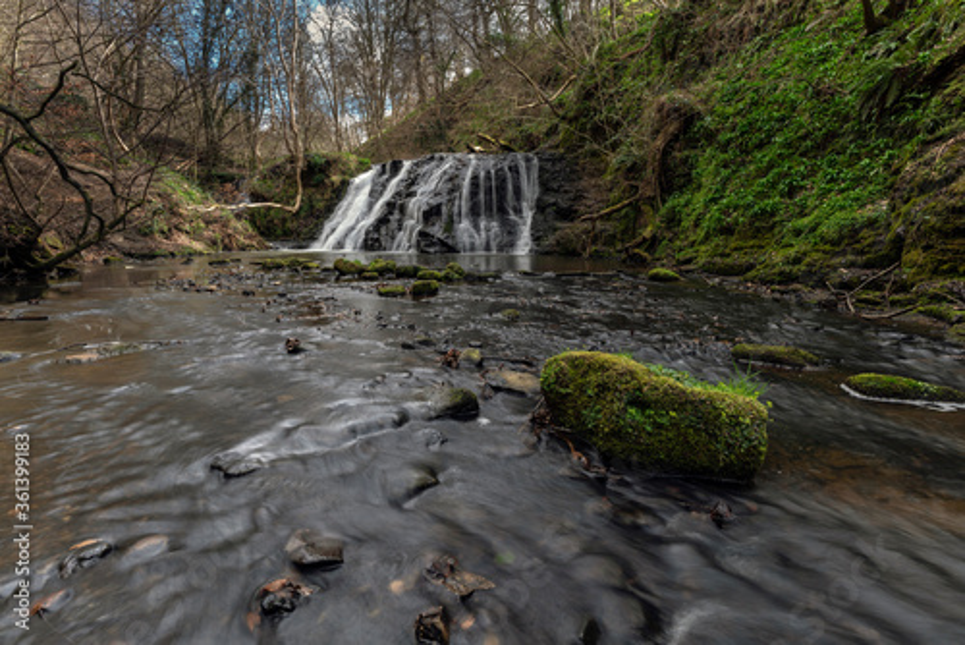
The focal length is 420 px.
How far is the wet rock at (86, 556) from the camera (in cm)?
172.0
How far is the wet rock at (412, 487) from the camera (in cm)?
241.8
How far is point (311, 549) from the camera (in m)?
1.837
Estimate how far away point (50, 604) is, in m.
1.512
